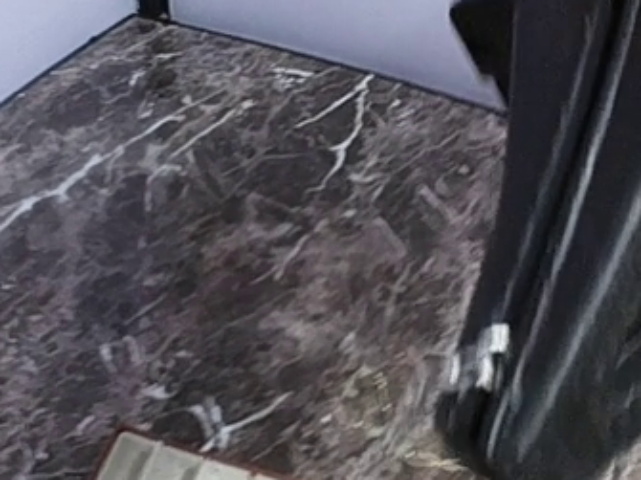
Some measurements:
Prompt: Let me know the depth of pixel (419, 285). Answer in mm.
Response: Estimated at 438mm.

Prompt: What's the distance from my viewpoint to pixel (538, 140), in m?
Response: 0.085m, roughly.

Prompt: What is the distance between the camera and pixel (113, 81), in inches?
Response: Roughly 24.0in from the viewpoint.

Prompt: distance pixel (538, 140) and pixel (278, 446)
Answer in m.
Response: approx 0.298m

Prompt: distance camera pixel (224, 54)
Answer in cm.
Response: About 65.0cm.

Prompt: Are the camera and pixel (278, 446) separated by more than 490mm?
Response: no

